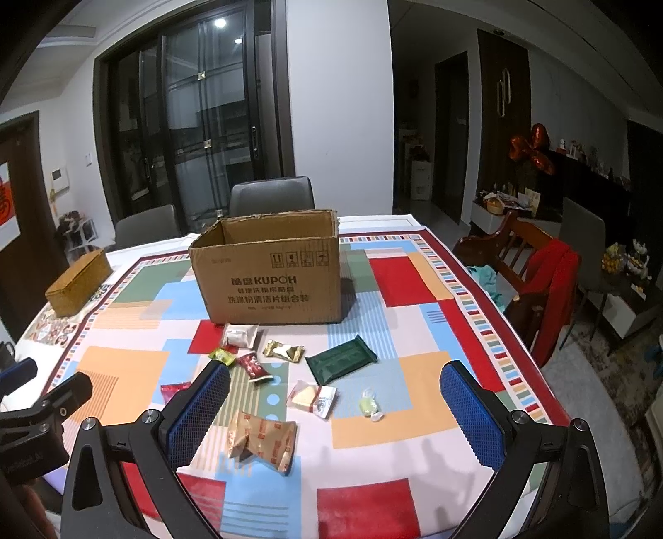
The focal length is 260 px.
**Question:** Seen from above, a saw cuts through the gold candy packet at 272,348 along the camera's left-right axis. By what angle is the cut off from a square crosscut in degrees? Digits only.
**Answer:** 72

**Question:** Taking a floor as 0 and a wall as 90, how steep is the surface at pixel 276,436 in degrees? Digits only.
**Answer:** 44

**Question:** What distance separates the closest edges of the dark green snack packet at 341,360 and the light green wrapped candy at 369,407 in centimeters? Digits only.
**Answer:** 4

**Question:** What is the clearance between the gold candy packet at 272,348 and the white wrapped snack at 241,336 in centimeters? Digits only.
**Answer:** 2

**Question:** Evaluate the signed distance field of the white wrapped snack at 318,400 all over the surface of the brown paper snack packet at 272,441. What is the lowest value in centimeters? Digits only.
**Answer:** 3

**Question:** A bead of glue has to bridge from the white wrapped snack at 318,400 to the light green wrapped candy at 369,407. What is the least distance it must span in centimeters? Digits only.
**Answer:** 3

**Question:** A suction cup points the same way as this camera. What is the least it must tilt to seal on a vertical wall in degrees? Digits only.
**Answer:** 31

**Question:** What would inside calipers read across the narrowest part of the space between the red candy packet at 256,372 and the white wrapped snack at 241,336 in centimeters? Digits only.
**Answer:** 2

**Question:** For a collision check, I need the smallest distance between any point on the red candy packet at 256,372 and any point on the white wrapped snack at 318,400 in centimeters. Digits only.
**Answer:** 3

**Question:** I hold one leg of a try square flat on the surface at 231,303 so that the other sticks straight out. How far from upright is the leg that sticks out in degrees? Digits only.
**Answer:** 89

